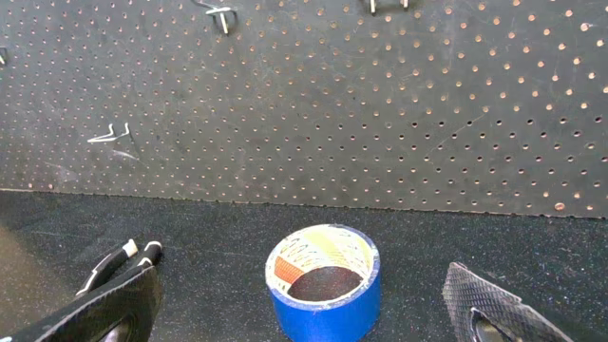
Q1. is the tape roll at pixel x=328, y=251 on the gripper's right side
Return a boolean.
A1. true

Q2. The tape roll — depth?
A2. 28.6 cm

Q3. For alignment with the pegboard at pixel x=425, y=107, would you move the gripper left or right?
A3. right

